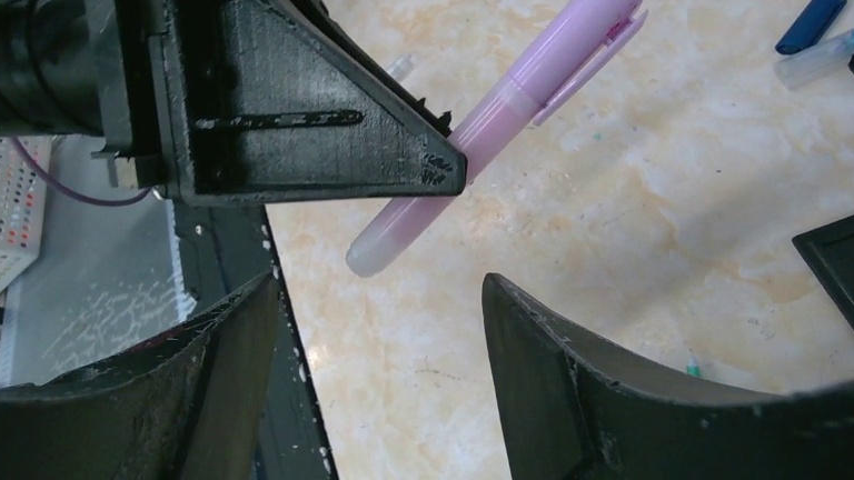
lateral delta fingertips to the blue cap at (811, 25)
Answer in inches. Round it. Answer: Right by 8in
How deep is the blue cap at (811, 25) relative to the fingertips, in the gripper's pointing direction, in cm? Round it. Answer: About 15cm
